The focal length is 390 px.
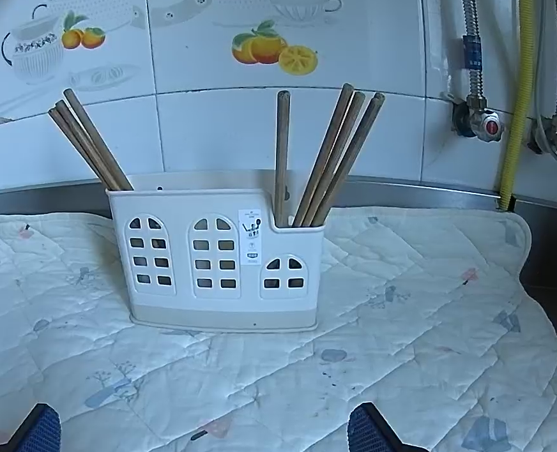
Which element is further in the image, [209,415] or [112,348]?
[112,348]

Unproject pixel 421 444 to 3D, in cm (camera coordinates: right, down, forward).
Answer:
(11.4, 15.2, 24.5)

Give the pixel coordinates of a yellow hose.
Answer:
[522, 40]

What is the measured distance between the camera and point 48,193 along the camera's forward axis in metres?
0.492

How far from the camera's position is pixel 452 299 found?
436mm

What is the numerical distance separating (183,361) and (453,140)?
414 mm

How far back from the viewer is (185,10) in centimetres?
42.4

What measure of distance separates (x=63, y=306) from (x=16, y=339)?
0.076 metres

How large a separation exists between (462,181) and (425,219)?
0.085 metres

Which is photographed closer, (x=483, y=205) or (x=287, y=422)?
(x=287, y=422)

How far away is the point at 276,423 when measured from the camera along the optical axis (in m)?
0.264

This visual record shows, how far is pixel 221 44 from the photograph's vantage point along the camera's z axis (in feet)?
1.447

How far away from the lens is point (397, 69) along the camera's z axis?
1.449ft

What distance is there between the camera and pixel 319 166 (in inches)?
11.83

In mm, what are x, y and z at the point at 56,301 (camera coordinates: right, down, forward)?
(-264, 83, 410)

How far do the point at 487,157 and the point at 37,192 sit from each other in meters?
0.624

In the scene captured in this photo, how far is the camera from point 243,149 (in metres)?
0.490
